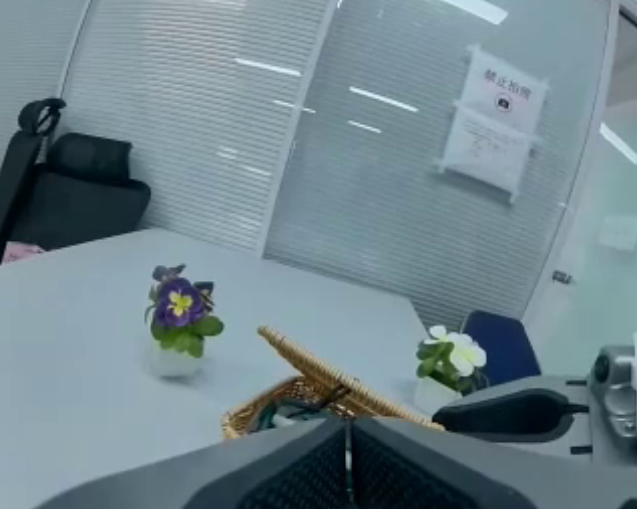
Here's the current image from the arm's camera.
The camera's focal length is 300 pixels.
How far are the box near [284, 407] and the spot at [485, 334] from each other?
approximately 878 mm
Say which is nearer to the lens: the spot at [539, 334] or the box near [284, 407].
the box near [284, 407]
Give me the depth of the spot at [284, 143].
approximately 1031 mm
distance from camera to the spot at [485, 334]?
approximately 919 mm
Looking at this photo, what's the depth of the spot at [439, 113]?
approximately 984 mm
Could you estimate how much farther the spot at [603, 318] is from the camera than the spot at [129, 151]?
approximately 352 mm
